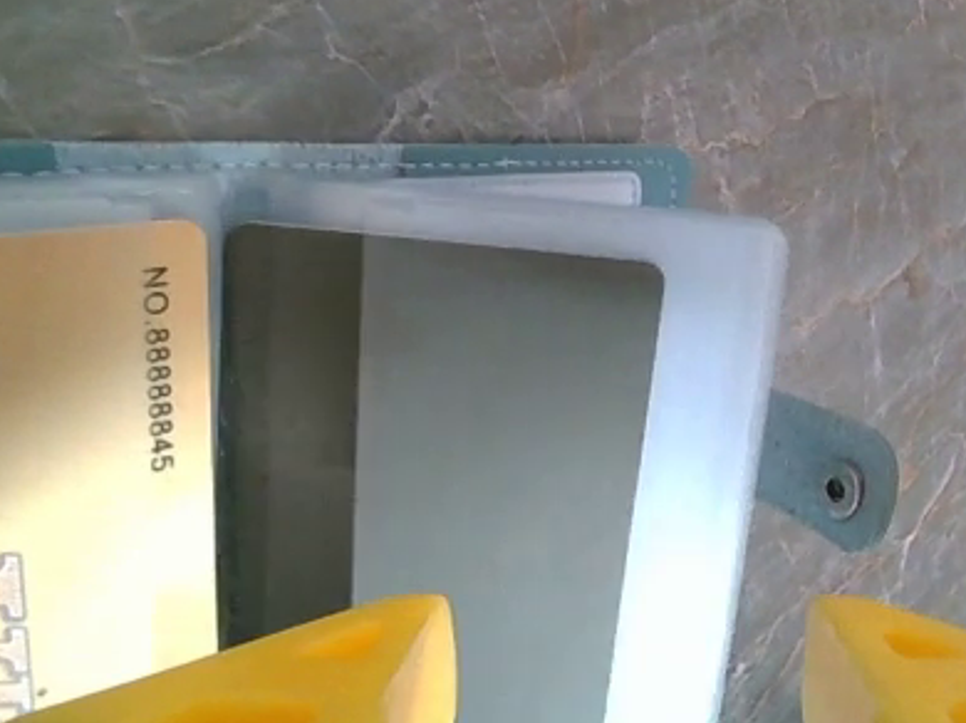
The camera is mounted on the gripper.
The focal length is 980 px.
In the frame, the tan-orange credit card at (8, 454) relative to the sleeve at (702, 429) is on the left.
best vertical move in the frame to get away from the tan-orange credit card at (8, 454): down
